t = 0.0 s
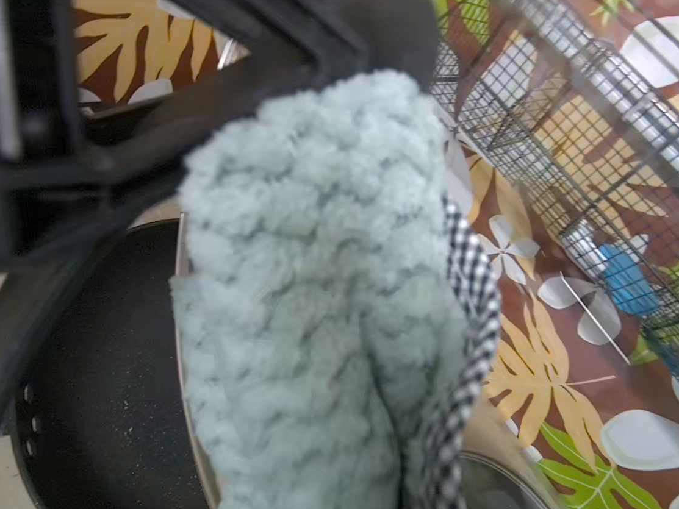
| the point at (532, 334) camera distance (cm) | 59.1 |
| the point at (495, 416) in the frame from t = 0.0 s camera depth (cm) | 64.0 |
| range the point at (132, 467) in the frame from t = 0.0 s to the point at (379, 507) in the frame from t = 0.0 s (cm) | 36.8 |
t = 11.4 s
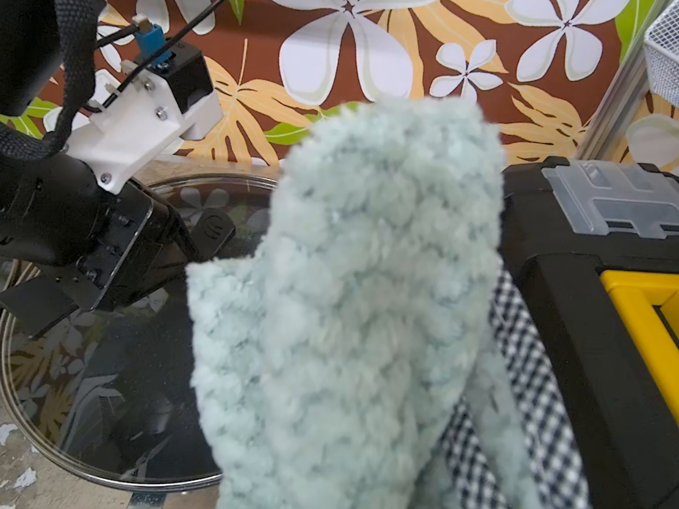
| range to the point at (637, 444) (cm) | 22.1 |
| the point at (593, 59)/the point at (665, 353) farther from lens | point at (593, 59) |
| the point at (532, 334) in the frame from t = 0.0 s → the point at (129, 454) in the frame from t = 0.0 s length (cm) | 52.0 |
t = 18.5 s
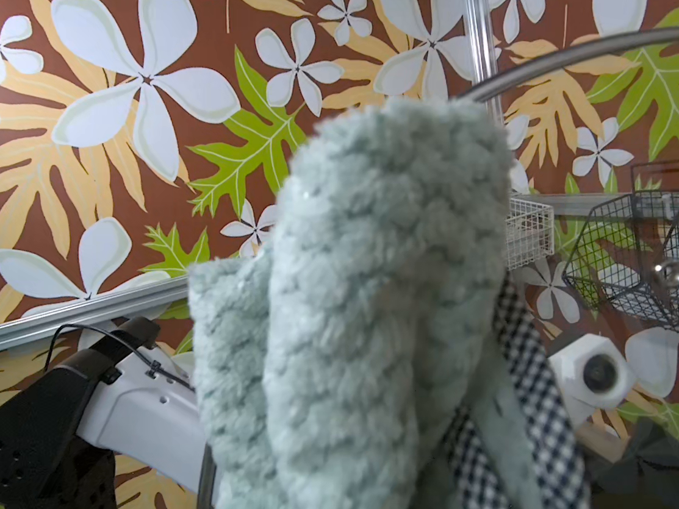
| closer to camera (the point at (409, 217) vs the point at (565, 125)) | point at (409, 217) |
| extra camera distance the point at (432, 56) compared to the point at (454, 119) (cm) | 70.7 |
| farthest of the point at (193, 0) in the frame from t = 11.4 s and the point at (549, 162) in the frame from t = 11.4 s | point at (193, 0) in the frame from t = 11.4 s |
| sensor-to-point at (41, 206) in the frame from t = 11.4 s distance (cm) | 19.6 |
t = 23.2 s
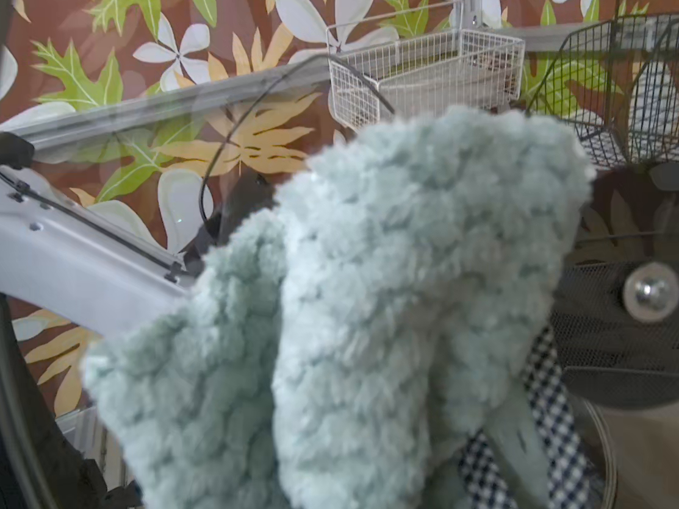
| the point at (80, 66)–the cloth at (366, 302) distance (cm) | 61.9 |
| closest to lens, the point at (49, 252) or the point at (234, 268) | point at (234, 268) |
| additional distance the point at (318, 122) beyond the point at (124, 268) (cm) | 45.1 |
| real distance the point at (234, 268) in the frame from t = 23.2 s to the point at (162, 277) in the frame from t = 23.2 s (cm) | 20.2 |
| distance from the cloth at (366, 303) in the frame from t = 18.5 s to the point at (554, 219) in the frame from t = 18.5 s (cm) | 78.5 |
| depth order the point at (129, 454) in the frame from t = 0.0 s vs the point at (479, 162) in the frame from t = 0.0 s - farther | point at (479, 162) in the frame from t = 0.0 s |
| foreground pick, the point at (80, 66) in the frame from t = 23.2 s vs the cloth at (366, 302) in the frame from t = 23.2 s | cloth at (366, 302) in the frame from t = 23.2 s |
